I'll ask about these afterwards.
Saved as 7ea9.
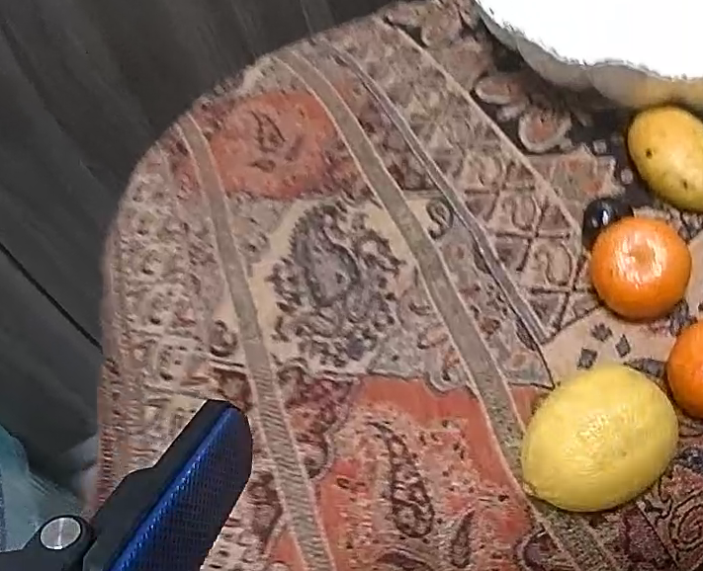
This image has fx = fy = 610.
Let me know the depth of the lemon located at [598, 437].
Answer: 19.8 cm
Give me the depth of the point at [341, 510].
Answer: 25.8 cm
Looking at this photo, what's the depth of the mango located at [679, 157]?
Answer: 28.1 cm
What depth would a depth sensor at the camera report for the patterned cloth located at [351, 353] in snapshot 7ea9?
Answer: 30.7 cm
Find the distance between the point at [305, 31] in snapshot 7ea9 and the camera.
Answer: 56.4 cm
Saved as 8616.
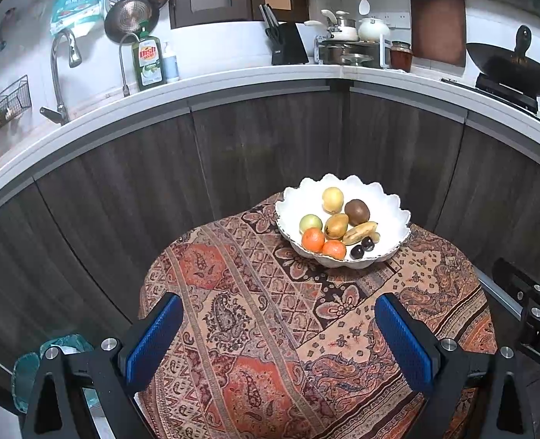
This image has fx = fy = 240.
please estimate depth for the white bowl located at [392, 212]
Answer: 48.5 cm
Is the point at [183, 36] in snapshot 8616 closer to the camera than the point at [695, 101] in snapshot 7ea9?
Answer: nope
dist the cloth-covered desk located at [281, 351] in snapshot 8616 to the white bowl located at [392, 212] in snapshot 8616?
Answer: 37.5 cm
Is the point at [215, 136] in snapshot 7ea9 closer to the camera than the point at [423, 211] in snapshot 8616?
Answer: yep
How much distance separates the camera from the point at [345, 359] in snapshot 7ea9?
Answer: 30.6 cm
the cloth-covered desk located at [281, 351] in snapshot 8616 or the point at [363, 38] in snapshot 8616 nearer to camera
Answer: the cloth-covered desk located at [281, 351] in snapshot 8616
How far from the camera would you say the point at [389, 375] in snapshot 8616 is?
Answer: 25.6 cm
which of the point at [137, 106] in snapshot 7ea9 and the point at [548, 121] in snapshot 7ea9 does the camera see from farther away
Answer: the point at [137, 106] in snapshot 7ea9
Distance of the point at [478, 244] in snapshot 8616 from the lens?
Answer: 40.6 cm
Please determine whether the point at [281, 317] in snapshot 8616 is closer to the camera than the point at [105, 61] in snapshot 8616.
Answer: yep
